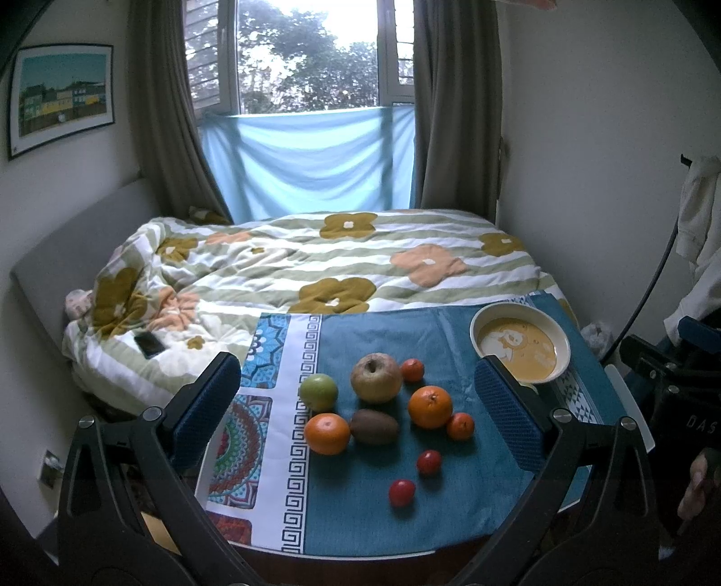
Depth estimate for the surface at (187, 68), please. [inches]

40.2 inches.

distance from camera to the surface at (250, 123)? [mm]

1388 millimetres.

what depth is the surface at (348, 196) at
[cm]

169.1 centimetres.

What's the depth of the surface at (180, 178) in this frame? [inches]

54.9 inches.

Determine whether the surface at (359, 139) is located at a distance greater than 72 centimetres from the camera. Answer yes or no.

Yes.

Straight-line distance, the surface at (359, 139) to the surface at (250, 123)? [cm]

67.1 centimetres.

